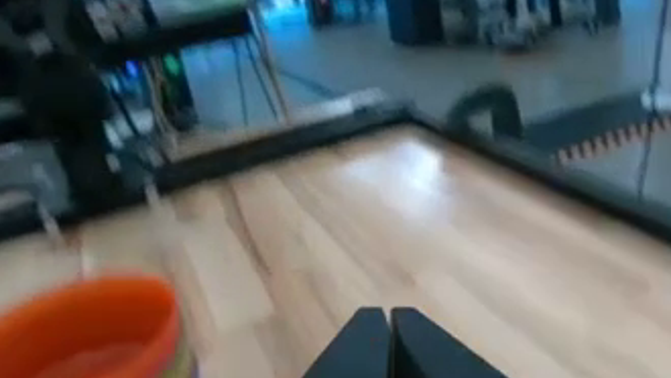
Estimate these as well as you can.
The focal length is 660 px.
<question>How far is pixel [480, 161] from where the picture was taken?
[A] 109.9 cm
[B] 38.9 cm
[C] 23.2 cm
[D] 65.4 cm</question>
<answer>D</answer>
<question>Depth reading at pixel [348, 313]?
[A] 22.4 cm
[B] 84.7 cm
[C] 43.6 cm</question>
<answer>C</answer>
<question>Tell me how far into the scene pixel [497, 348] sits, measured from the camera.
[A] 37.5 cm
[B] 73.6 cm
[C] 19.1 cm
[D] 144.4 cm</question>
<answer>A</answer>
